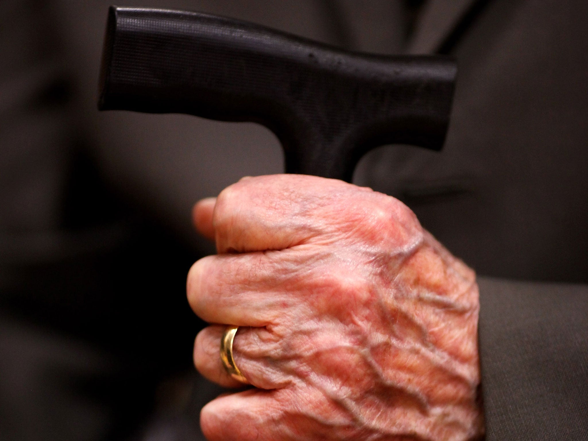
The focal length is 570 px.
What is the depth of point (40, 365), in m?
0.272
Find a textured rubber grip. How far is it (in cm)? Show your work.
Location: (275, 86)
Edges: (104, 50), (448, 118)
Size in the image = √((448 - 104)² + (118 - 50)²) = 351 px
Actual size ≈ 12.7 cm
Distance = focal length · actual size / size in the image = 570 · 12.7 / 351 = 20.6 cm
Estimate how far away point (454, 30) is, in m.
0.285
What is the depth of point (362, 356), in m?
0.197
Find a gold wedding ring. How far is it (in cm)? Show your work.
Location: (229, 354)
Edges: (225, 328), (237, 380)
Size in the image = √((237 - 225)² + (380 - 328)²) = 53 px
Actual size ≈ 1.9 cm
Distance = focal length · actual size / size in the image = 570 · 1.9 / 53 = 20.4 cm
